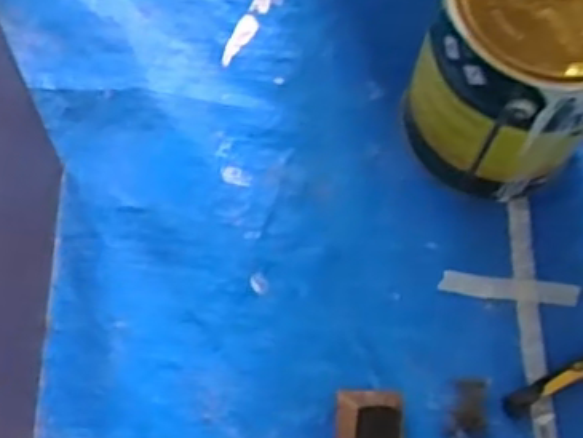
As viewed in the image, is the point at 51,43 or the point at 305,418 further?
the point at 51,43

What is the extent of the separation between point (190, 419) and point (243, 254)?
147mm

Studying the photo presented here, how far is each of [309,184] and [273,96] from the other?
0.323 ft

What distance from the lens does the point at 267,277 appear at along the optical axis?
30.54 inches

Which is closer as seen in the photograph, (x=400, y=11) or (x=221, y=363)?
(x=221, y=363)

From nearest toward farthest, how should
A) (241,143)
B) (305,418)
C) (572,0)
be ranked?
(572,0) < (305,418) < (241,143)

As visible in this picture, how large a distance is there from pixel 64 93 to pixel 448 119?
35.2cm

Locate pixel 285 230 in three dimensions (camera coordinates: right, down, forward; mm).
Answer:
(-6, 10, 788)

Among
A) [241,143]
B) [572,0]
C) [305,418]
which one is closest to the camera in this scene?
[572,0]

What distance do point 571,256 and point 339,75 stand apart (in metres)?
0.27

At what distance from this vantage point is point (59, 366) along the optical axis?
0.74 metres

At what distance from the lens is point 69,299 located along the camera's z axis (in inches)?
29.64

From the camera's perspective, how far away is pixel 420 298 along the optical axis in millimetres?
776

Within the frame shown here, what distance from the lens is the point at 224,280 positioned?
76.7 cm

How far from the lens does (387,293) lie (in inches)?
30.57

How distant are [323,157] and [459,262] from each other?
0.15 m

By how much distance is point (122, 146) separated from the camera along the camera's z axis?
2.613ft

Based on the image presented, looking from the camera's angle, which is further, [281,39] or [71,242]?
[281,39]

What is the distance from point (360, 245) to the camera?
78.8cm

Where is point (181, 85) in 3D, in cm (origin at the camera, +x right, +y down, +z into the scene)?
(-10.4, -12.6, 83.6)

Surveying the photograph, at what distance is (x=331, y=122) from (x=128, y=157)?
0.623 feet

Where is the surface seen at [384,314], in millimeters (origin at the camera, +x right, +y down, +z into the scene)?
(79, 81, 772)

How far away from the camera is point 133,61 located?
2.750ft
